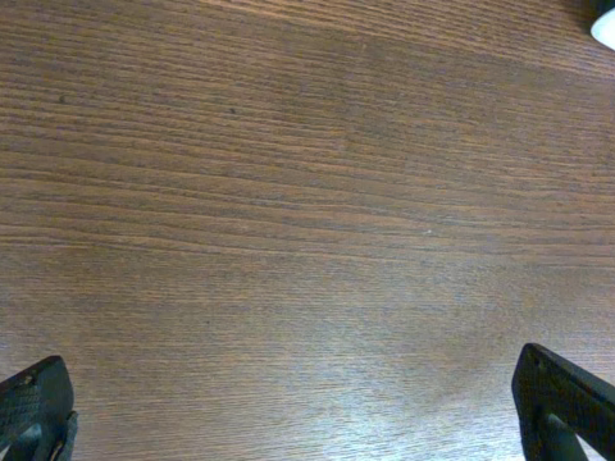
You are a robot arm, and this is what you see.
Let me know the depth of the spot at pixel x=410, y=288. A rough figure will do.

22cm

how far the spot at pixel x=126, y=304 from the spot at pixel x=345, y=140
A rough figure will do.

13cm

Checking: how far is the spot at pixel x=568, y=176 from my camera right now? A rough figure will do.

24cm

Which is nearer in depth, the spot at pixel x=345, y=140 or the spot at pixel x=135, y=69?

the spot at pixel x=135, y=69

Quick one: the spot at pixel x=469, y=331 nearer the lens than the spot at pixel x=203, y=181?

nope

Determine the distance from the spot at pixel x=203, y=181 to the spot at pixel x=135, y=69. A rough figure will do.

5cm

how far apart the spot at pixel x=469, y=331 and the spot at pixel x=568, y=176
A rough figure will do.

10cm

